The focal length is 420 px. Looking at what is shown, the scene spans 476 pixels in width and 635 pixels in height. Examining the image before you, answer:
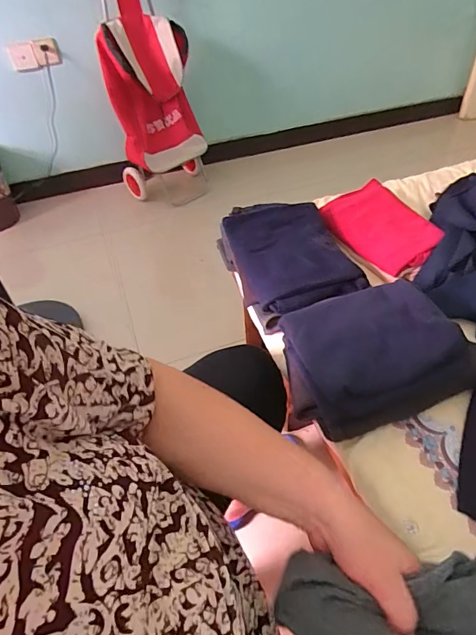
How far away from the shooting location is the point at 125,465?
11.96 inches

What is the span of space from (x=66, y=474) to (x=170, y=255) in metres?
1.957

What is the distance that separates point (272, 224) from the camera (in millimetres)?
858

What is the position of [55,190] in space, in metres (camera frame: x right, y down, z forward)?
(-0.846, -0.594, 1.976)

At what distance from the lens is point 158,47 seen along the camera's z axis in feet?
5.009

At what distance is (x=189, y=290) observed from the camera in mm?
2266

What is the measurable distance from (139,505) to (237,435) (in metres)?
0.138

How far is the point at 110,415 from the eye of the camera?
0.338 m

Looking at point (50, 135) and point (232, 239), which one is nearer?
point (232, 239)

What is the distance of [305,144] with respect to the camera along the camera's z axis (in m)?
2.289

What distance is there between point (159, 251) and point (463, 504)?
1.838 metres

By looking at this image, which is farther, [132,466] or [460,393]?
[460,393]

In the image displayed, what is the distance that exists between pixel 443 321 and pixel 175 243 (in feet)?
5.539

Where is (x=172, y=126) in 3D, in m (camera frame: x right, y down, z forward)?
(-0.284, -0.832, 1.816)

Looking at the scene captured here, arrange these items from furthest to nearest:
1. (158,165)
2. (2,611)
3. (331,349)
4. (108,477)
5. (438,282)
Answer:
(158,165) → (438,282) → (331,349) → (108,477) → (2,611)

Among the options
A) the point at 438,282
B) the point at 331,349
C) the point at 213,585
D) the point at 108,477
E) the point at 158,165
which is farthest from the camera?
the point at 158,165

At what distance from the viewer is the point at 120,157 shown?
210.4 cm

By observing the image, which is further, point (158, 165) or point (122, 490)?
point (158, 165)

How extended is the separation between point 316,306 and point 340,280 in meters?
0.116

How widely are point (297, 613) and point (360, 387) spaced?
284mm

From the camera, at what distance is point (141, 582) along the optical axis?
28.3 centimetres

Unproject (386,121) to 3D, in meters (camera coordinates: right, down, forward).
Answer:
(0.852, -1.122, 2.339)

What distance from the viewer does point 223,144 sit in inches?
86.65
